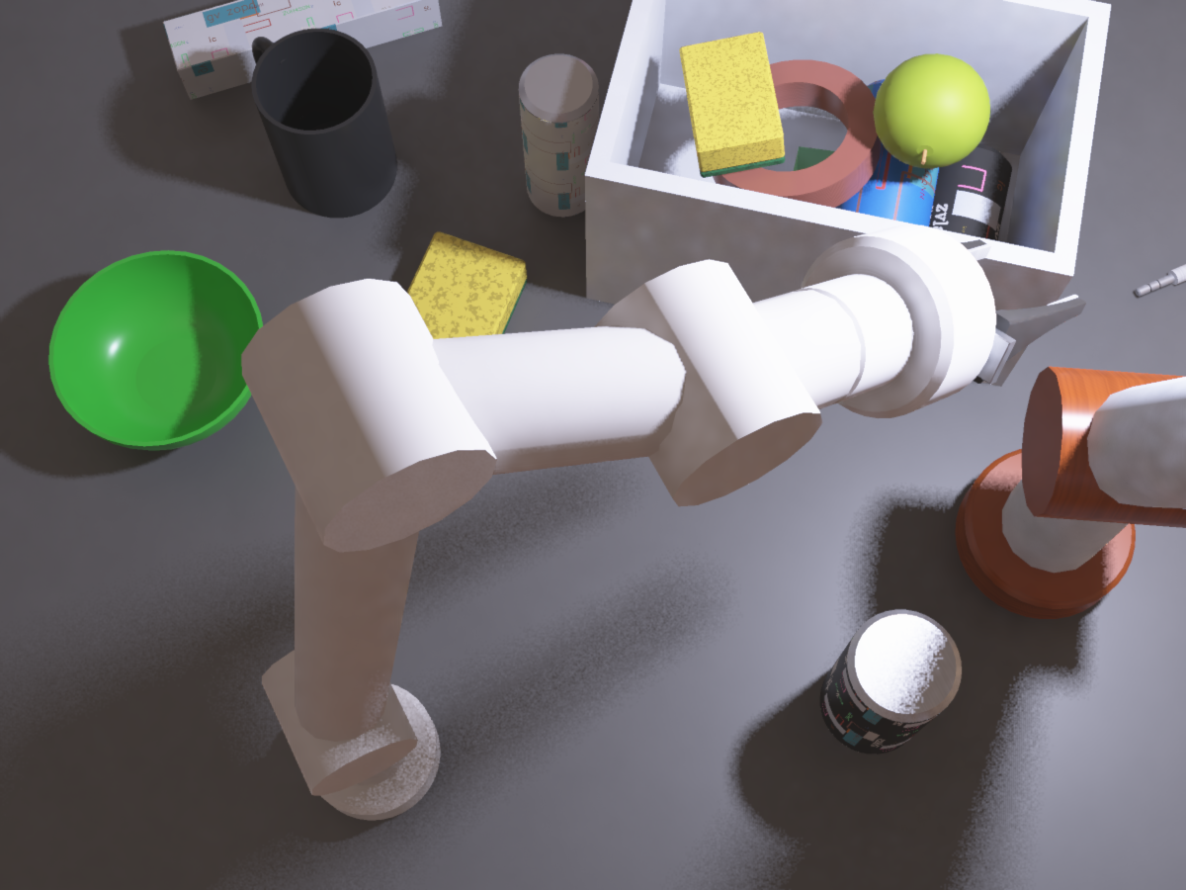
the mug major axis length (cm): 14
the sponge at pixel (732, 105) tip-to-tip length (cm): 9
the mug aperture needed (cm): 8
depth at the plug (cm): 108
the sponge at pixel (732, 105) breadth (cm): 5
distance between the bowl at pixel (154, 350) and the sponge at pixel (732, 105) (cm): 44
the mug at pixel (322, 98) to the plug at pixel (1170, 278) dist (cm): 63
